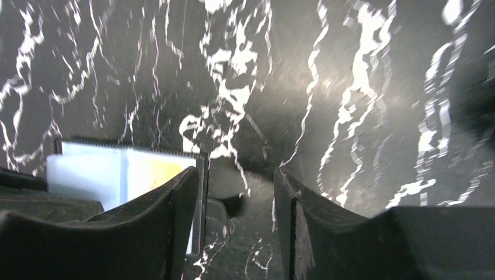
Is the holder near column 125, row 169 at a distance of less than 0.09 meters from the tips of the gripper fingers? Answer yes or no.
no
